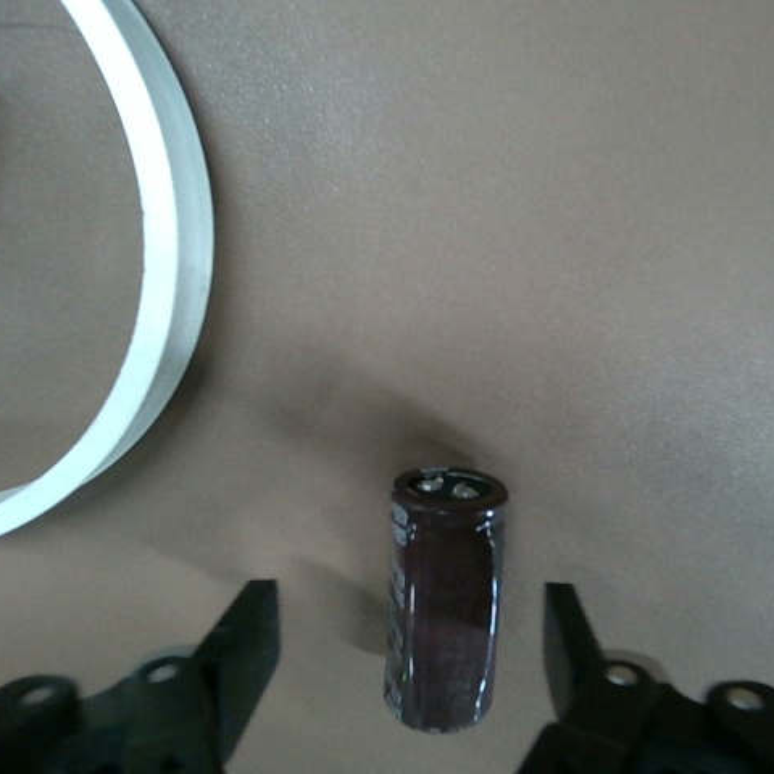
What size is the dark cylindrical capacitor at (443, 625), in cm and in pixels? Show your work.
Real span ≈ 6.6 cm
Endpoints: (439, 733), (450, 469)
Span in the image = √((450 - 439)² + (733 - 469)²) = 264 px
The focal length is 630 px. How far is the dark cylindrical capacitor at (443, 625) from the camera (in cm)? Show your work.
Depth = focal length × real span / span in the image = 630 × 6.6 / 264 = 15.8 cm
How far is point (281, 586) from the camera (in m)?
0.177
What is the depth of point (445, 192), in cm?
15.5
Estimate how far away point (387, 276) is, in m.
0.159
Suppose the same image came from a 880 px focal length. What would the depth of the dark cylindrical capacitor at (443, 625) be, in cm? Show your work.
Depth = focal length × real span / span in the image = 880 × 6.6 / 264 = 22.0 cm
